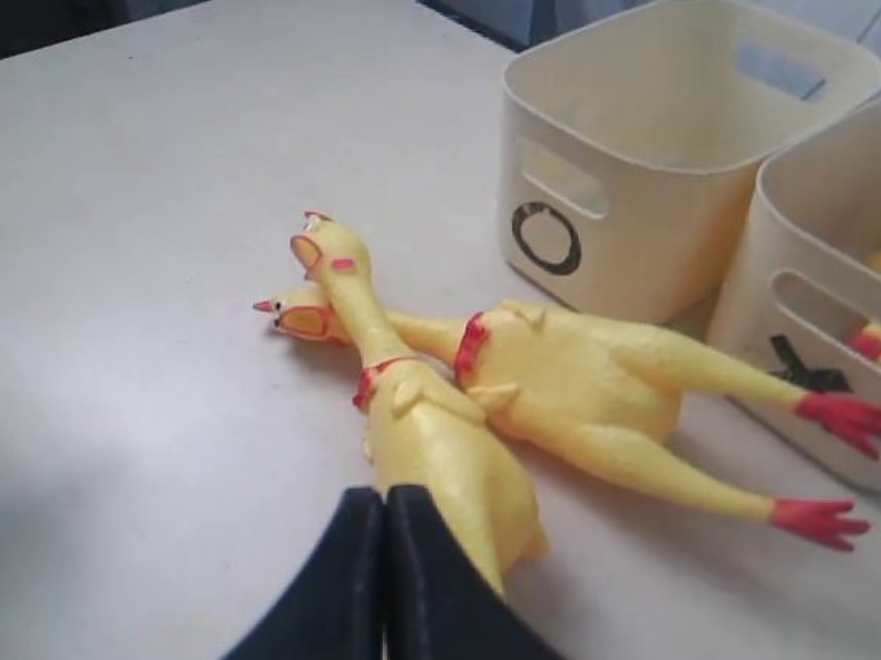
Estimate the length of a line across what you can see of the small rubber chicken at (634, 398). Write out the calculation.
True size ≈ 8.8 cm
Edge pixels: (607, 480), (658, 327)
Apparent size = √((658 − 607)² + (480 − 327)²) = 161 px
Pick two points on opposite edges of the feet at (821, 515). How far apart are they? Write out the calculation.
True size ≈ 2.0 cm
Edge pixels: (813, 540), (826, 501)
Apparent size = √((826 − 813)² + (540 − 501)²) = 41 px
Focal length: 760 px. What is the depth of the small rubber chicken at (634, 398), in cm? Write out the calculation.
Distance from the camera = focal length × true size / apparent size = 760 × 8.8 / 161 = 41.5 cm
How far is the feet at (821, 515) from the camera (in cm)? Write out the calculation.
Distance from the camera = focal length × true size / apparent size = 760 × 2.0 / 41 = 37.1 cm
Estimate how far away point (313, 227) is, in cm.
50.7
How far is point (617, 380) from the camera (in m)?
0.42
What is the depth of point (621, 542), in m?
0.42
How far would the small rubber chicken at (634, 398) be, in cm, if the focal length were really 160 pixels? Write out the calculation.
Distance from the camera = focal length × true size / apparent size = 160 × 8.8 / 161 = 8.7 cm
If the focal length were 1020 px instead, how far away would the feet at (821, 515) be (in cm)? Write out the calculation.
Distance from the camera = focal length × true size / apparent size = 1020 × 2.0 / 41 = 49.8 cm
